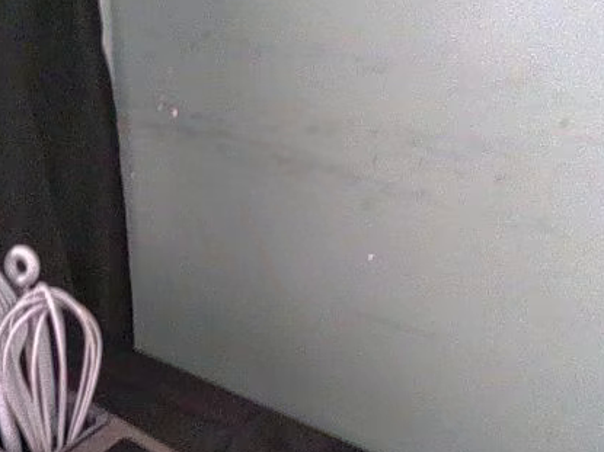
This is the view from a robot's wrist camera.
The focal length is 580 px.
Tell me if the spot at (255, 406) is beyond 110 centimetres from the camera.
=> No.
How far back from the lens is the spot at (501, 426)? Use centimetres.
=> The depth is 77.3 centimetres.
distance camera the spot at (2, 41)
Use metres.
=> I'd estimate 0.750 metres.
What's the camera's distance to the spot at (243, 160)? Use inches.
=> It's about 32.1 inches away.
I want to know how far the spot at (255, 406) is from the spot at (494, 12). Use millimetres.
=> approx 467 millimetres
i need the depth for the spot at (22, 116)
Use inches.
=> 31.6 inches.
